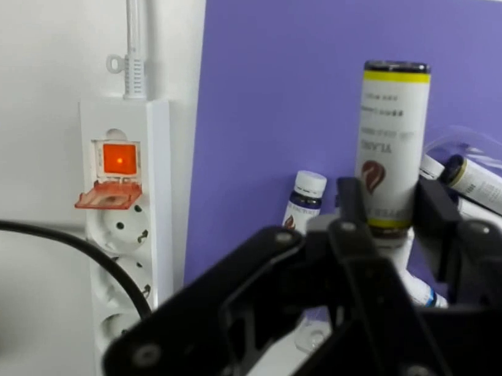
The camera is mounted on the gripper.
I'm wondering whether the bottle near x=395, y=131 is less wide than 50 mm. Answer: yes
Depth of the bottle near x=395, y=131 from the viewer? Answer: 155 mm
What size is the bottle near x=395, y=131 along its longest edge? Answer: 63 mm
